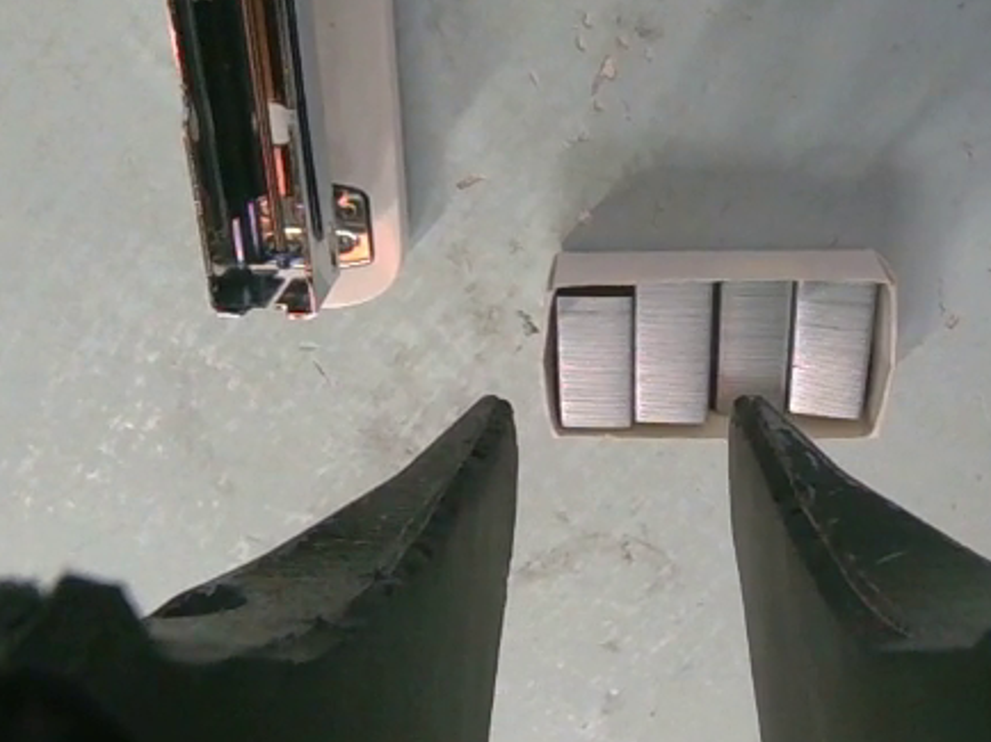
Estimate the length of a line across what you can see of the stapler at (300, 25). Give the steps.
Actual size: about 3.0 cm
Edges: (173, 35), (391, 19)
Size in pixels = sqrt((391 - 173)^2 + (35 - 19)^2) = 219 px
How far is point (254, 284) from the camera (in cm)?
13.8
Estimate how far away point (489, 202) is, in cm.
16.4
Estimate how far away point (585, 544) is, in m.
0.20
